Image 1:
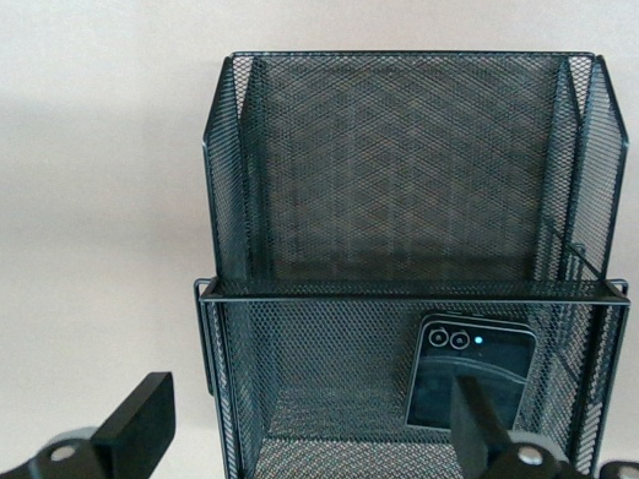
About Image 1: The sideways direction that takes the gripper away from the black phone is left.
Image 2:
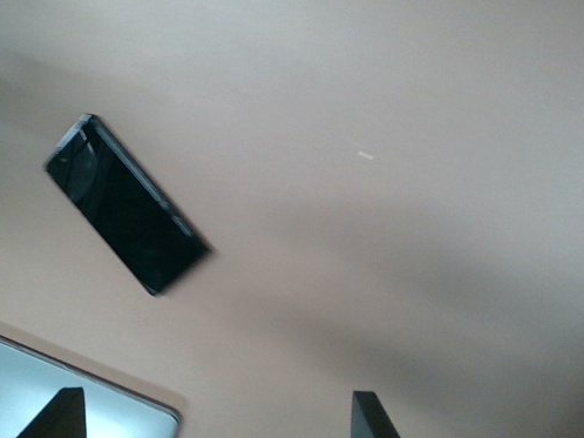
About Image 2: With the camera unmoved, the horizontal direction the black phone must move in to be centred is right.
